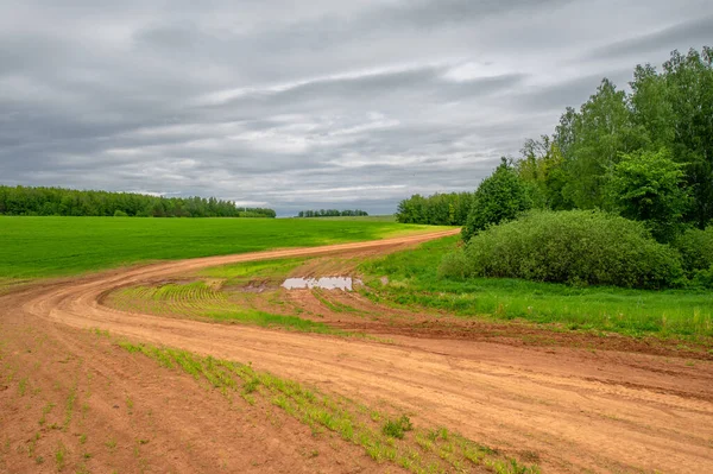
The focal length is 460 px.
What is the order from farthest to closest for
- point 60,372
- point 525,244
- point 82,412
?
1. point 525,244
2. point 60,372
3. point 82,412

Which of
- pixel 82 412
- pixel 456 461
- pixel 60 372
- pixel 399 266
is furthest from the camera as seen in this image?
pixel 399 266

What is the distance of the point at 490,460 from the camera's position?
19.9 feet

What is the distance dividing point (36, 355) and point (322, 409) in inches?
311

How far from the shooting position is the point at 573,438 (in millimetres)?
6645

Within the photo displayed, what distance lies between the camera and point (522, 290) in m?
20.9

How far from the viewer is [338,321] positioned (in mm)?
16672

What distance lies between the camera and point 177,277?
96.3ft

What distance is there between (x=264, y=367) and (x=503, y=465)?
5902 mm

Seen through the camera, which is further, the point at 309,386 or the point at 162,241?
the point at 162,241

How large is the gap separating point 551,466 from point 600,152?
40683mm

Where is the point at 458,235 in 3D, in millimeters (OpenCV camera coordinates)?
(12662, -148, 57344)

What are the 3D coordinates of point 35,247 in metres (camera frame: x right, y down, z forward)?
(-26.31, 0.88, 37.66)

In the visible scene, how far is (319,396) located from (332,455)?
2220 mm

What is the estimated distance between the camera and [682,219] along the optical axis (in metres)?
35.8

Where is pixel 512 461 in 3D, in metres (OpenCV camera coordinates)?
(2.03, 2.92, 5.97)

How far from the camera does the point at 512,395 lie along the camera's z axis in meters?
8.53

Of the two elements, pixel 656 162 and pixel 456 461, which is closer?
pixel 456 461

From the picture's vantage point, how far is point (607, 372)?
994 centimetres

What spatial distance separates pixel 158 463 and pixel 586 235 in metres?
21.3

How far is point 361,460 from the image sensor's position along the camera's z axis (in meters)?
6.13

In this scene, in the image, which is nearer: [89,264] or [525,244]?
[525,244]

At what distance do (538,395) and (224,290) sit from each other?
1931cm
